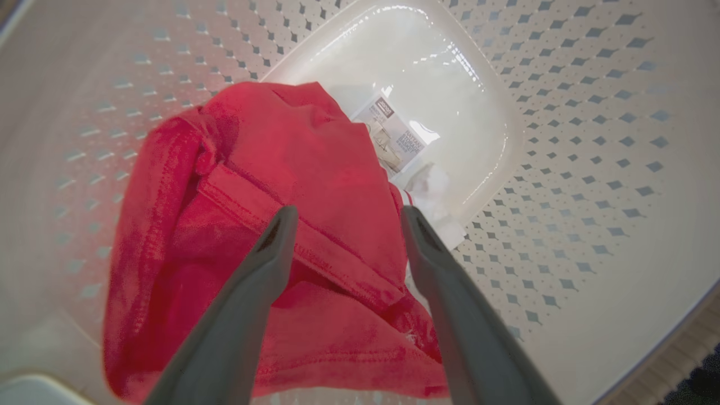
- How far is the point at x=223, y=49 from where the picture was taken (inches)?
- 6.1 inches
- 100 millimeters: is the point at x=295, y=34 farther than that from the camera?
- Yes
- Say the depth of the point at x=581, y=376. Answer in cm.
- 10.4 centimeters
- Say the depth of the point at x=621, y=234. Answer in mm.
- 128 millimeters
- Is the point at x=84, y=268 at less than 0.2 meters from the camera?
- Yes
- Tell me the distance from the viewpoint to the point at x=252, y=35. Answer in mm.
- 165 millimeters
